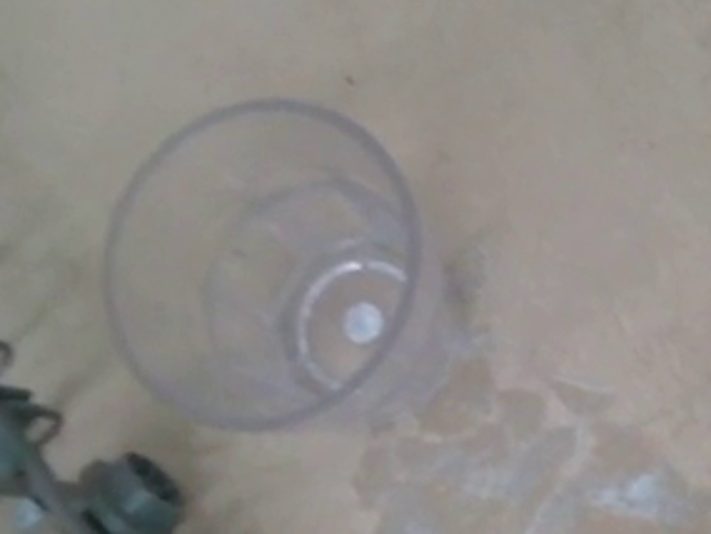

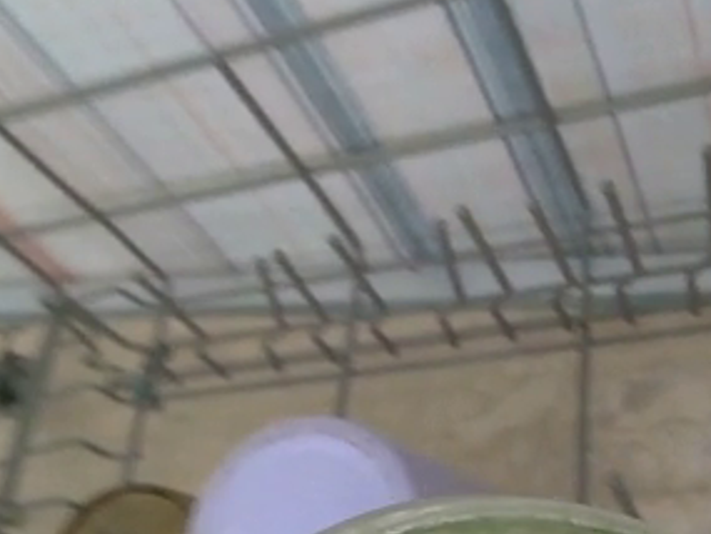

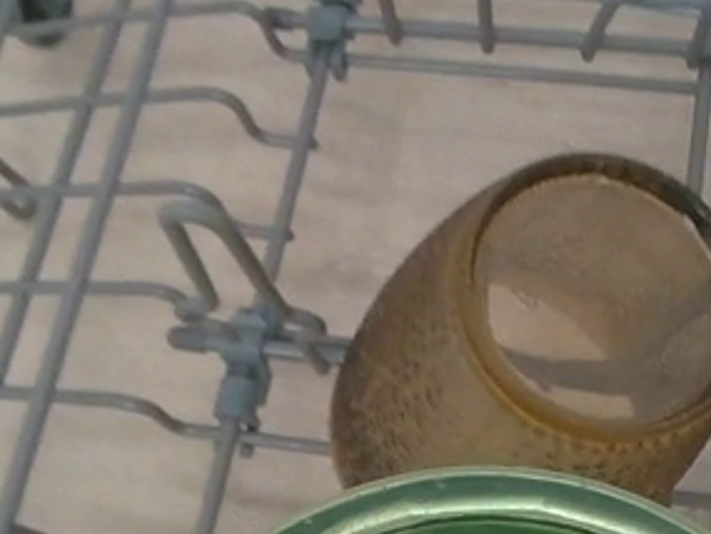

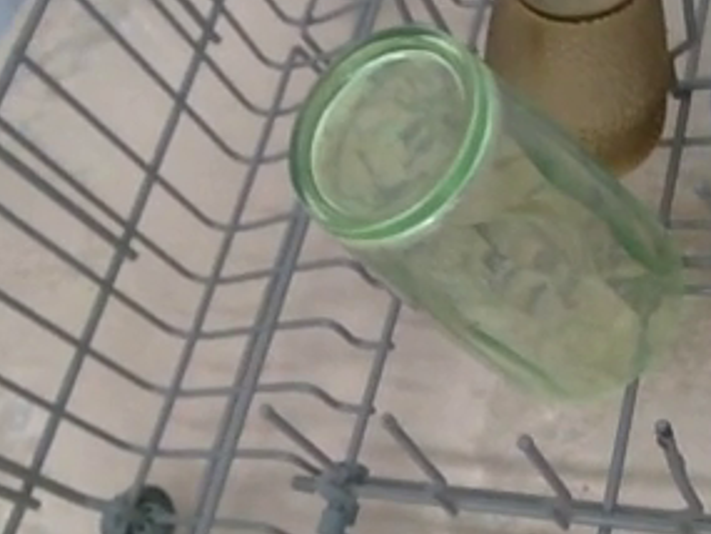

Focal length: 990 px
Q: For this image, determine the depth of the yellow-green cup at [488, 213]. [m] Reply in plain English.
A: Approximately 0.258 m.
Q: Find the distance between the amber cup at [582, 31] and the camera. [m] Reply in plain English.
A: It's 0.328 m away.
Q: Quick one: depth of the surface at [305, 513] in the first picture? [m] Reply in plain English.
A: It's about 0.320 m away.
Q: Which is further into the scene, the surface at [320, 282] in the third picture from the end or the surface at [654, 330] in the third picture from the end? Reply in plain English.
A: The more distant is the surface at [320, 282] in the third picture from the end.
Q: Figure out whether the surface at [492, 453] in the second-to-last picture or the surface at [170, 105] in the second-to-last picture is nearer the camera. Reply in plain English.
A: The surface at [492, 453] in the second-to-last picture is closer to the camera.
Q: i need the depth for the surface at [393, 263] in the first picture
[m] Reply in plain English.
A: The surface at [393, 263] in the first picture sits about 0.327 m away.
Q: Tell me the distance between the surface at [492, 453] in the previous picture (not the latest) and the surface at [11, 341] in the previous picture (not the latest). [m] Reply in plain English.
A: They're about 0.168 m apart.
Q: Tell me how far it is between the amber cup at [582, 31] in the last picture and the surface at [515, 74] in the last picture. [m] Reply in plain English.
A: Estimated: 0.031 m.
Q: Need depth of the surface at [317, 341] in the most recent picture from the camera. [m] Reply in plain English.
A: Close to 0.472 m.
